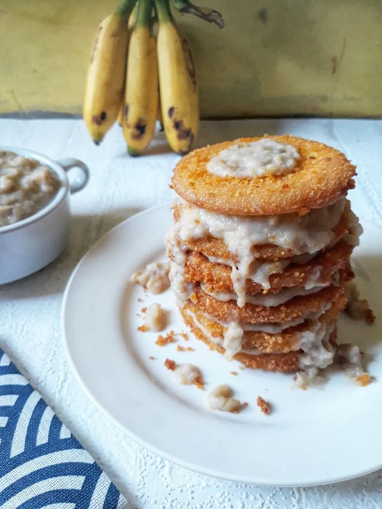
range to the top bread disc: 34.6 centimeters.
distance from camera to the bowl handle: 50.5 centimeters.
3D distance between the spot at pixel (295,347) and the top bread disc at pixel (266,191): 9.3 centimeters.
the spot at pixel (157,370) ↔ the bowl handle at pixel (81,174) distance: 18.4 centimeters.
